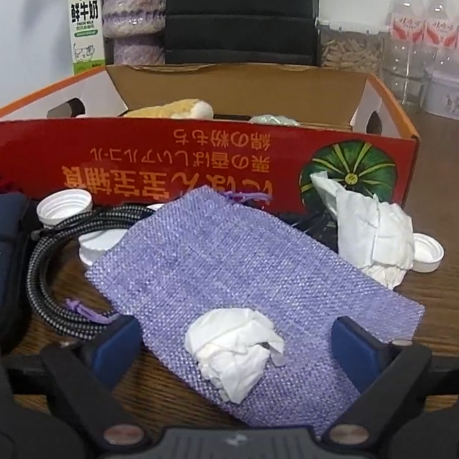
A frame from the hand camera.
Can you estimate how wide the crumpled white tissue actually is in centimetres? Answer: 3.7
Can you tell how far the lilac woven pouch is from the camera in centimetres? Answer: 18.8
